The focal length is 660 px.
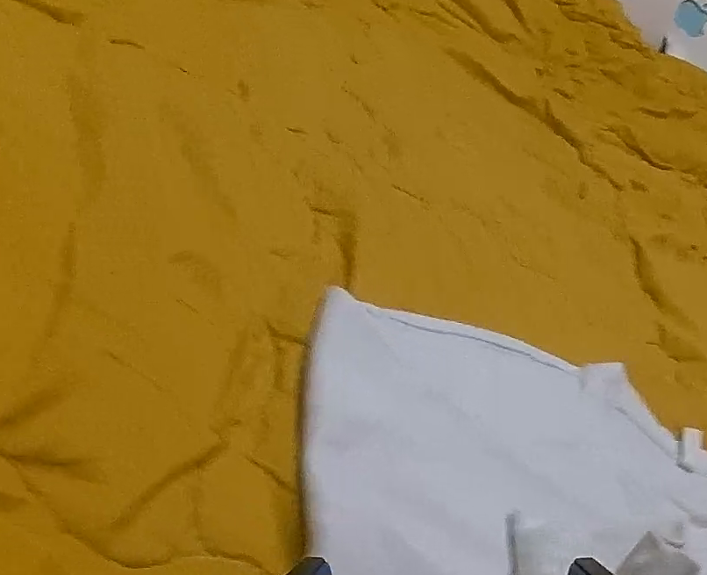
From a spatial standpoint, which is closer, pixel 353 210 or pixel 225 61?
pixel 353 210

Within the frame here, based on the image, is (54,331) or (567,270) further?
(567,270)

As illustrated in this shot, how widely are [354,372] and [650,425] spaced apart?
243 millimetres

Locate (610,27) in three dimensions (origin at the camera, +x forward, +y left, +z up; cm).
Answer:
(125.0, -51.9, 58.0)

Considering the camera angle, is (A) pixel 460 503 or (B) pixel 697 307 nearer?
(A) pixel 460 503

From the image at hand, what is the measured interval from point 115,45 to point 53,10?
71mm

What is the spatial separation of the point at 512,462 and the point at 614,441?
10.1 cm

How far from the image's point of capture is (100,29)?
1.472 ft

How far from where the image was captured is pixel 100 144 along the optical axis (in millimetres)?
342

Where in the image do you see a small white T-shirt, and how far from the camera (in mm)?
(447,462), 296 mm

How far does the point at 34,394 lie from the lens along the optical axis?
0.217 meters

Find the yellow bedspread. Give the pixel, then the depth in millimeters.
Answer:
(53, 225), 281 millimeters

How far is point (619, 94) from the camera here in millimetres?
1198

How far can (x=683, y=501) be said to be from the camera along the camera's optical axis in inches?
14.47

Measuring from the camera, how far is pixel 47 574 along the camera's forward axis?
0.173 m

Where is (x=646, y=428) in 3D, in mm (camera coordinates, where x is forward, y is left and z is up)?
(407, -200, -93)

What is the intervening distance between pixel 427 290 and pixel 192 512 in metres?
0.223

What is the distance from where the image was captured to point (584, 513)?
1.026 ft

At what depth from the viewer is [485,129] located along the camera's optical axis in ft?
2.362
